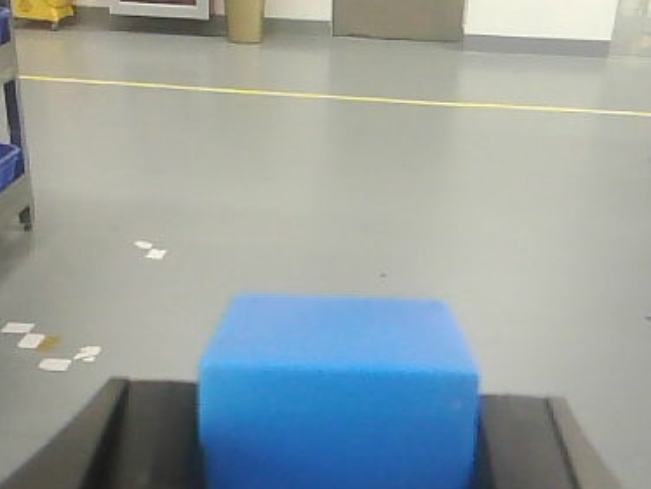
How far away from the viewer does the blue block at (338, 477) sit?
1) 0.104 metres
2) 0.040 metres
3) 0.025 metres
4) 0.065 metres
1
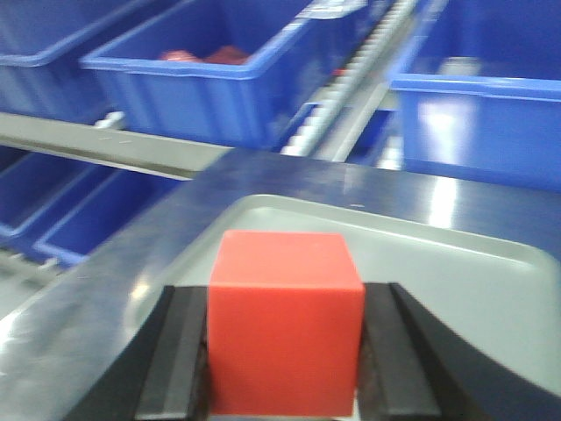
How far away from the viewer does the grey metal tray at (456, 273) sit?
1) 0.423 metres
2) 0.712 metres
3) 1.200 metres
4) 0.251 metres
1
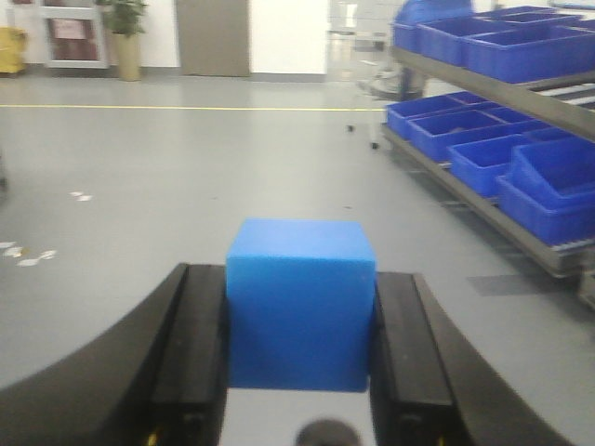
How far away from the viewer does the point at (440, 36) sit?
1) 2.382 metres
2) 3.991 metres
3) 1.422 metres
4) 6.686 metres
1
